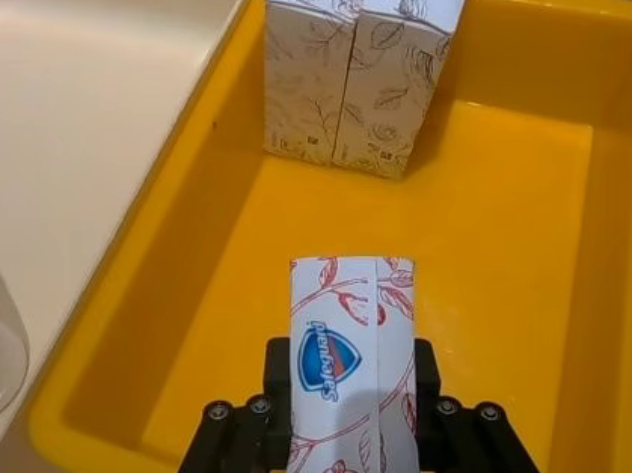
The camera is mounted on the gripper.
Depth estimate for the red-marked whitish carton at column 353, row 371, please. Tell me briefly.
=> The red-marked whitish carton at column 353, row 371 lies at roughly 14.7 cm from the camera.
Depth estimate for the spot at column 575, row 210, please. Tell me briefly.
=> The spot at column 575, row 210 lies at roughly 28.3 cm from the camera.
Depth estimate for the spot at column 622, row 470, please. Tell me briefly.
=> The spot at column 622, row 470 lies at roughly 16.4 cm from the camera.
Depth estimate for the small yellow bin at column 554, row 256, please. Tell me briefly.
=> The small yellow bin at column 554, row 256 lies at roughly 27.2 cm from the camera.
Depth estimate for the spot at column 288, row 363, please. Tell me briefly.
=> The spot at column 288, row 363 lies at roughly 15.5 cm from the camera.
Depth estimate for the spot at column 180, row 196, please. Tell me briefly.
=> The spot at column 180, row 196 lies at roughly 22.3 cm from the camera.
